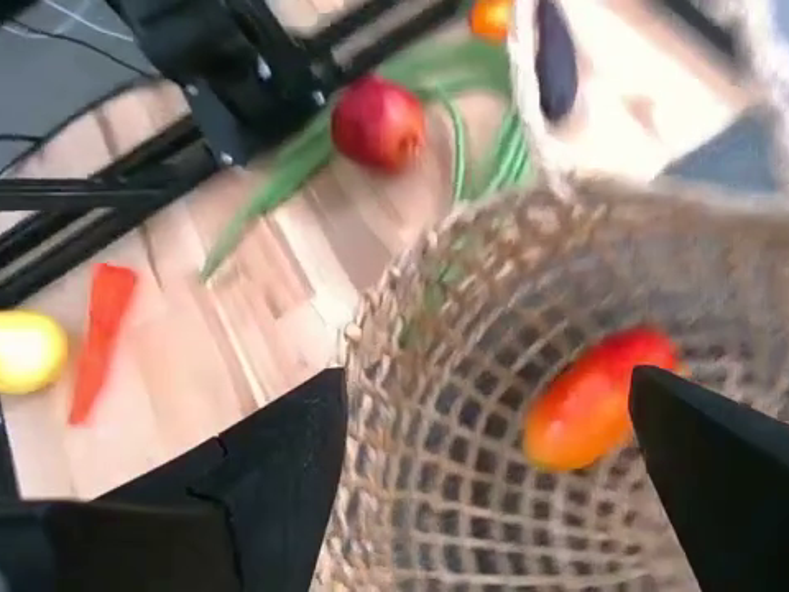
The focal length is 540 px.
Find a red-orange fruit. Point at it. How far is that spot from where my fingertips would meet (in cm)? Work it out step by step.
Where the fingertips would meet: pixel (498, 387), depth ≈ 10.9 cm
Red-orange fruit: pixel (592, 403), depth ≈ 33.3 cm
Forward = object depth − fingertip depth = 33.3 − 10.9 = 22.4 cm
Right of the fingertips ≈ 8.1 cm
Down from the fingertips ≈ 4.8 cm
Total distance = √(forward² + right² + down²) = √(22.4² + 8.1² + 4.8²) = 24.3 cm
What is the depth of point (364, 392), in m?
0.27
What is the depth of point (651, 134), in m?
0.46
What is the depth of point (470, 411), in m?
0.39
